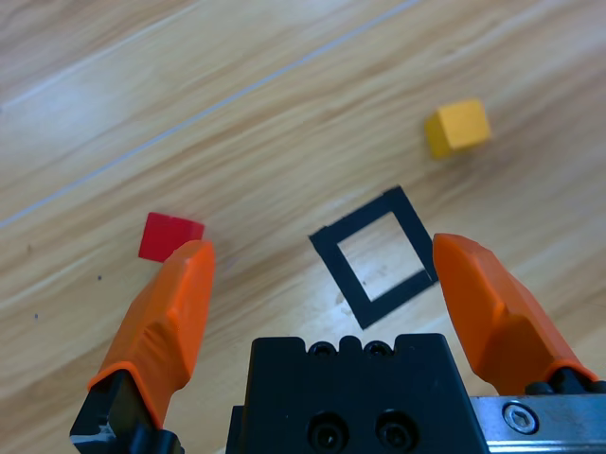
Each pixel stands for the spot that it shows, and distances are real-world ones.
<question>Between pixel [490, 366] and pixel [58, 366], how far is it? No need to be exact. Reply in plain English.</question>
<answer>The actual distance between pixel [58, 366] and pixel [490, 366] is close to 15 inches.</answer>
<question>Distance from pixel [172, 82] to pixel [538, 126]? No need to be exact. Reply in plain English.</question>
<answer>The 3D distance between pixel [538, 126] and pixel [172, 82] comes to 14 inches.</answer>
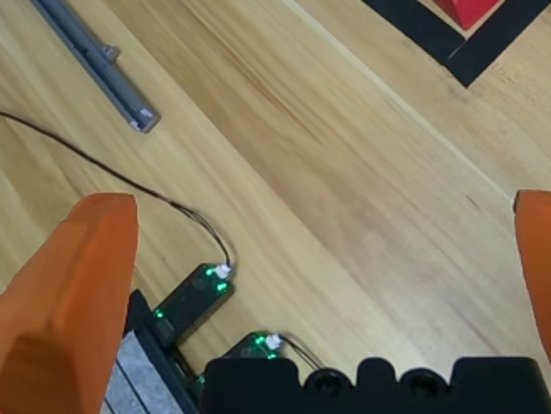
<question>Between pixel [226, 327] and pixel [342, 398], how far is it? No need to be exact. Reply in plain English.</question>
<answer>The actual distance between pixel [342, 398] and pixel [226, 327] is close to 13 inches.</answer>
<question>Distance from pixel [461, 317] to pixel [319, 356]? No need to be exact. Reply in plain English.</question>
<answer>The 3D distance between pixel [319, 356] and pixel [461, 317] comes to 3 inches.</answer>
